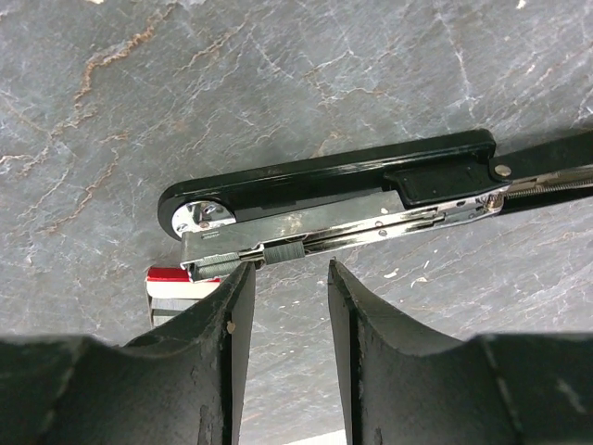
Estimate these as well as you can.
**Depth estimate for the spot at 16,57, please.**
It's about 11.4 centimeters away.

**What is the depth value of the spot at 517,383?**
I'd estimate 3.2 centimeters.

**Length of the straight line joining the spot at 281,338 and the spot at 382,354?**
Best guess: 23.0 centimeters.

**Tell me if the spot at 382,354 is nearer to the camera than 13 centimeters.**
Yes

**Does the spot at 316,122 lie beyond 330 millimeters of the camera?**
No

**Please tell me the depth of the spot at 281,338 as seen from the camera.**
Its depth is about 28.0 centimeters.

